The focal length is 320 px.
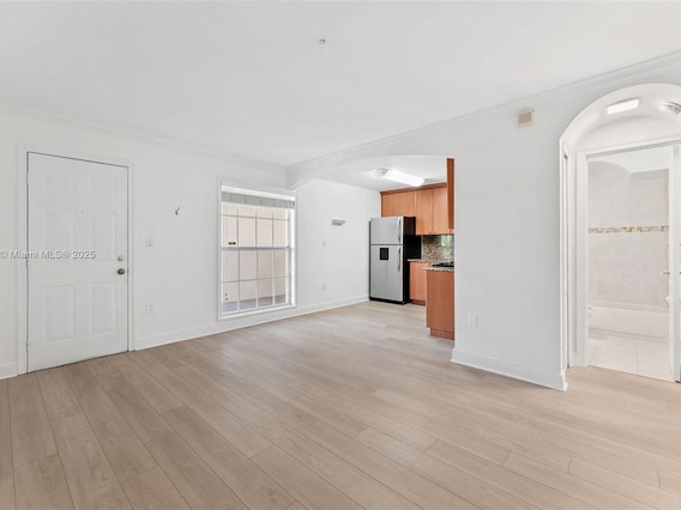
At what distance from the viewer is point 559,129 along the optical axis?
2.77 metres

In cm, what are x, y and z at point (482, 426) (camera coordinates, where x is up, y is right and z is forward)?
(-115, 94, 219)

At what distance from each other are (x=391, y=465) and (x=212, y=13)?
271 cm

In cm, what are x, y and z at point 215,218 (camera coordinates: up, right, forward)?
(51, -176, 434)

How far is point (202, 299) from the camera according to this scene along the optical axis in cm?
422

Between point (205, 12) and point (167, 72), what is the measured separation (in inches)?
31.3

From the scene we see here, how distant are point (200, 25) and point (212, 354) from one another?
3.02 meters

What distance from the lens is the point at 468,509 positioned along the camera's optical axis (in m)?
1.49

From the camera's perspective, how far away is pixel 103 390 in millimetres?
2553

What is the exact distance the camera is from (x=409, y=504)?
1.51 m

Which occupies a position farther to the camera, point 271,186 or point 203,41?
point 271,186

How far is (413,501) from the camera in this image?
5.01ft

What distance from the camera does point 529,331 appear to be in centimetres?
294

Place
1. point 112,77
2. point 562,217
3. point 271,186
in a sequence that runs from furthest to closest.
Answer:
1. point 271,186
2. point 562,217
3. point 112,77

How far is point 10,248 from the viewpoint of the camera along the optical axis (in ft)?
9.21

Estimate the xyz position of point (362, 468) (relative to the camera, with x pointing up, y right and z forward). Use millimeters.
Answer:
(-1162, 114, 1738)

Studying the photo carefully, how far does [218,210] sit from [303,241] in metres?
1.66

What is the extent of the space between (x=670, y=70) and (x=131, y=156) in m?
4.86

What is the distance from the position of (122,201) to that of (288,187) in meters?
2.47

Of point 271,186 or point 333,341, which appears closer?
point 333,341

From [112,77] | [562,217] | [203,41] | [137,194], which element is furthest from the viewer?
[137,194]

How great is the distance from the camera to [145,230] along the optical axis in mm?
3682

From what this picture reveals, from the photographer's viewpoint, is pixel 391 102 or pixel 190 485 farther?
pixel 391 102
